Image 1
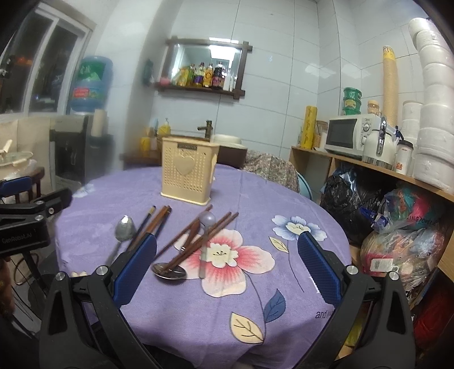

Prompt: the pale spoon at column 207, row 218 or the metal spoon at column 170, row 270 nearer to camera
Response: The metal spoon.

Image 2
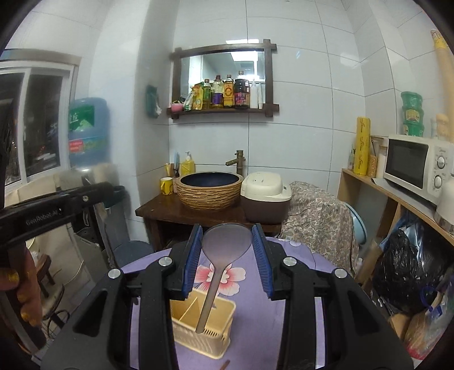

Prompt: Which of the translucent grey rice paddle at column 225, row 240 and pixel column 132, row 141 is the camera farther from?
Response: Pixel column 132, row 141.

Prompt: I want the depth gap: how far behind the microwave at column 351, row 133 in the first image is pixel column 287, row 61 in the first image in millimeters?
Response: 458 mm.

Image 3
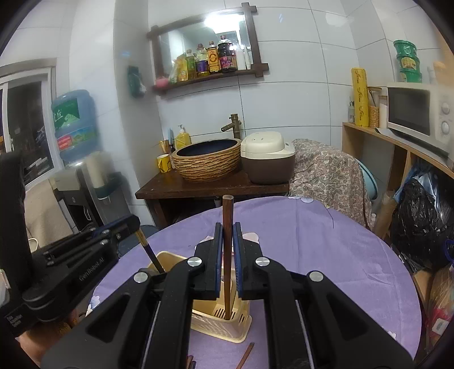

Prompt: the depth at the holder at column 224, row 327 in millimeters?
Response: 154 mm.

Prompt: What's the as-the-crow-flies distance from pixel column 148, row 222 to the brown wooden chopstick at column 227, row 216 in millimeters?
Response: 1069 mm.

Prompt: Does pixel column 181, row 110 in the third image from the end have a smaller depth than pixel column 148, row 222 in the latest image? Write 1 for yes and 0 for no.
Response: 0

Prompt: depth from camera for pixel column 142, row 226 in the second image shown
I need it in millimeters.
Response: 994 mm.

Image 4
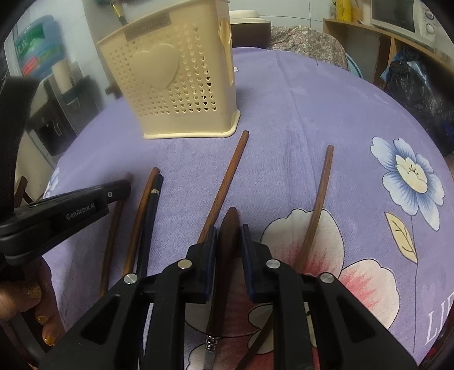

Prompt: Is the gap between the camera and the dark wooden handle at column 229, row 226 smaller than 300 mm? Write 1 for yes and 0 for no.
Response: 1

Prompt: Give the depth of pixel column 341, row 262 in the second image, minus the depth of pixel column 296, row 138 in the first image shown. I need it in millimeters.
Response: -741 mm.

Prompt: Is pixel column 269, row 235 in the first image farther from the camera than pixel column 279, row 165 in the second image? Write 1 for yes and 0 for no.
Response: 0

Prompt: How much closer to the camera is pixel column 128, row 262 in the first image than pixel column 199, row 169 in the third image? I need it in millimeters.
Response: 721 mm.

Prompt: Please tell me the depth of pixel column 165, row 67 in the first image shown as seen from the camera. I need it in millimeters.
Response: 1226 mm.

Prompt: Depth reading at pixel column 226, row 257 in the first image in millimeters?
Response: 260 mm.

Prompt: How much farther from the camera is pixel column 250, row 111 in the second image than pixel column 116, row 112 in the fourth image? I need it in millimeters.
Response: 689 mm.

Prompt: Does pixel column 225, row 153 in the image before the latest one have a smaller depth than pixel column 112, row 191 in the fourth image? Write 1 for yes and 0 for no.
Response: 0

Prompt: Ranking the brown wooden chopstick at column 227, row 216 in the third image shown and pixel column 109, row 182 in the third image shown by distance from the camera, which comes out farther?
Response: Pixel column 109, row 182 in the third image shown.

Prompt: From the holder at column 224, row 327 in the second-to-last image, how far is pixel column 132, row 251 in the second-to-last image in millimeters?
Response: 407 mm.

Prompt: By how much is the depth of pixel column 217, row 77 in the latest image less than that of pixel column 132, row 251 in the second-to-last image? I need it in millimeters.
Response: 297 mm.

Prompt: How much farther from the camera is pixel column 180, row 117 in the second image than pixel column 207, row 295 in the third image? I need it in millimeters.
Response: 1119 mm.

